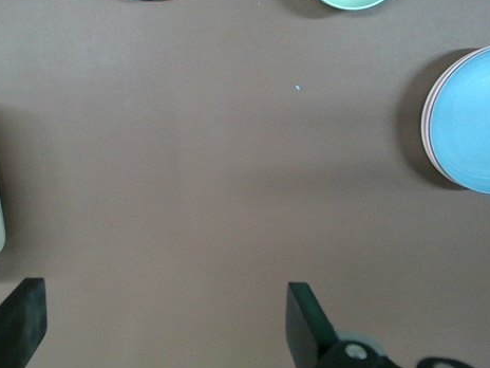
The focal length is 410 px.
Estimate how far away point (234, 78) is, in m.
0.57
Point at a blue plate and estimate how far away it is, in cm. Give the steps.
Location: (476, 113)
Edge pixels: (475, 54), (475, 189)
Apparent span = 189 - 54 = 135 px
Real span ≈ 18.1 cm
Distance = focal length × real span / apparent span = 410 × 18.1 / 135 = 55.0 cm
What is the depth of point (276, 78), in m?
0.57
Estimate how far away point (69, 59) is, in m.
0.57
